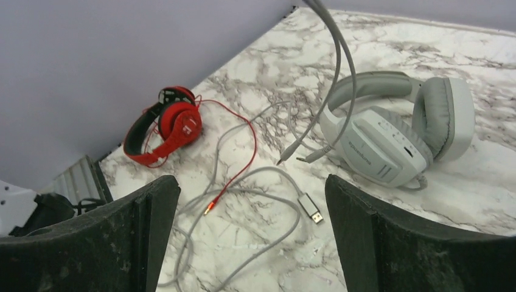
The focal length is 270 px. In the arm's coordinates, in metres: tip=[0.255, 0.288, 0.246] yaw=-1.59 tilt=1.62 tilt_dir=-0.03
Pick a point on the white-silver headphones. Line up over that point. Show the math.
White-silver headphones: at (387, 151)
Going straight down, the gripper lands at: (318, 291)
Error right in the image ≈ 0.112 m
Error up in the image ≈ 0.118 m
Image right, in the arm's axes = (cos(yaw), sin(yaw)) = (cos(-1.59), sin(-1.59)) = (-0.019, -1.000)
Image up, in the arm's axes = (-sin(yaw), cos(yaw)) = (1.000, -0.019)
Move = error right * image right + error up * image up = 0.112 * (-0.019, -1.000) + 0.118 * (1.000, -0.019) = (0.116, -0.114) m
Goal = tip + move = (0.255, 0.288) + (0.116, -0.114) = (0.371, 0.174) m
Distance to move = sqrt(0.116^2 + (-0.114)^2) = 0.163 m
Lined up before the move (within 0.02 m)? 0.163 >= 0.02, so no
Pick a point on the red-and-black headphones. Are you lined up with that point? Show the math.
Red-and-black headphones: at (176, 109)
Going straight down, the gripper lands at: (318, 291)
Error right in the image ≈ -0.213 m
Error up in the image ≈ 0.314 m
Image right, in the arm's axes = (cos(yaw), sin(yaw)) = (cos(-1.59), sin(-1.59)) = (-0.019, -1.000)
Image up, in the arm's axes = (-sin(yaw), cos(yaw)) = (1.000, -0.019)
Move = error right * image right + error up * image up = -0.213 * (-0.019, -1.000) + 0.314 * (1.000, -0.019) = (0.318, 0.207) m
Goal = tip + move = (0.255, 0.288) + (0.318, 0.207) = (0.573, 0.495) m
Distance to move = sqrt(0.318^2 + 0.207^2) = 0.379 m
Lined up (within 0.02 m)? 0.379 >= 0.02, so no
